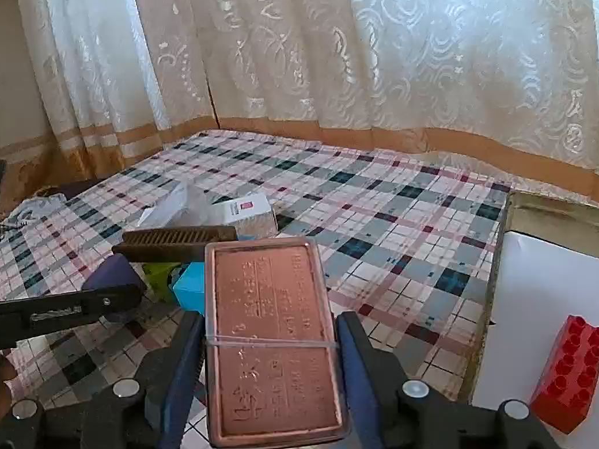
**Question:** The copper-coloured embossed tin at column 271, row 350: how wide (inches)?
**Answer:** 1.6in

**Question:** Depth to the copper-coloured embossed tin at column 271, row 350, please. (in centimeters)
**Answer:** 10.6cm

